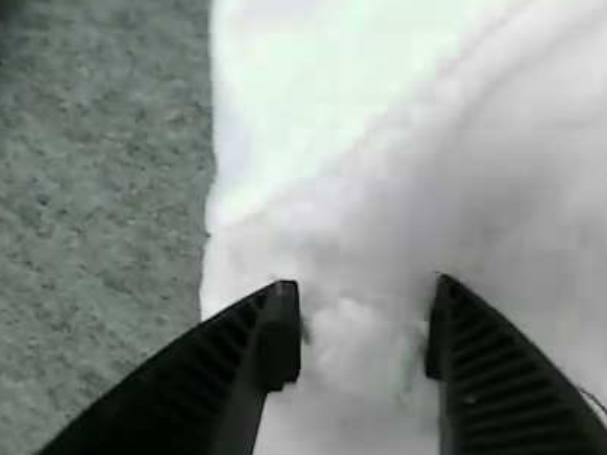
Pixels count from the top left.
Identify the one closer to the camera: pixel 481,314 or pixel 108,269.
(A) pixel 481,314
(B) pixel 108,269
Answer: A
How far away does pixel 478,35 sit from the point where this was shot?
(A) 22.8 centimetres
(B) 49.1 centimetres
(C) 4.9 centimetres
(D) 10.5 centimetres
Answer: D
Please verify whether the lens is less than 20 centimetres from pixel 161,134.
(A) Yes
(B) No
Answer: A
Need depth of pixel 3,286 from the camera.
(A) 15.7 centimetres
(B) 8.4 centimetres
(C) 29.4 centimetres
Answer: A
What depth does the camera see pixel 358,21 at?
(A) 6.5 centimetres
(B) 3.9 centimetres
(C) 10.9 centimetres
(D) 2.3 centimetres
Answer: C
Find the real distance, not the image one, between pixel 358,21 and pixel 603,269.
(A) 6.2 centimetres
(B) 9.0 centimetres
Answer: A
